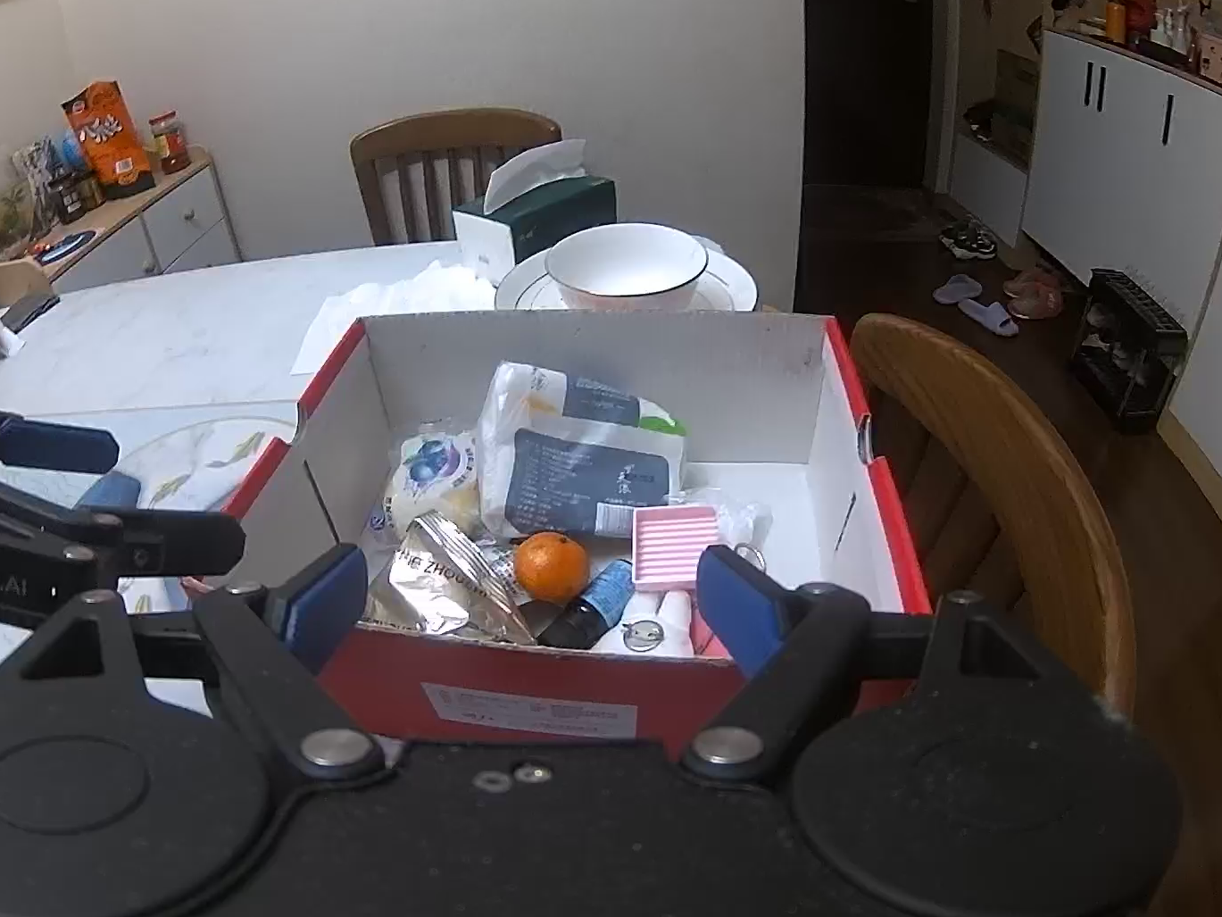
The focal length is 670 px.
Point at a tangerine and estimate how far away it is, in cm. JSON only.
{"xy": [551, 565], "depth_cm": 30.7}
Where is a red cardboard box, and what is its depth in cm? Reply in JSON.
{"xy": [540, 702], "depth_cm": 22.2}
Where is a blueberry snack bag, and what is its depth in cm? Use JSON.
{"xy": [428, 470], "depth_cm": 36.4}
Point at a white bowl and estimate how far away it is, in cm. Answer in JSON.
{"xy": [624, 269], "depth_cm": 49.5}
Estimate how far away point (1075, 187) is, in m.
1.580
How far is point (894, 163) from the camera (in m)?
2.638
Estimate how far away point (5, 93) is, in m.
0.964
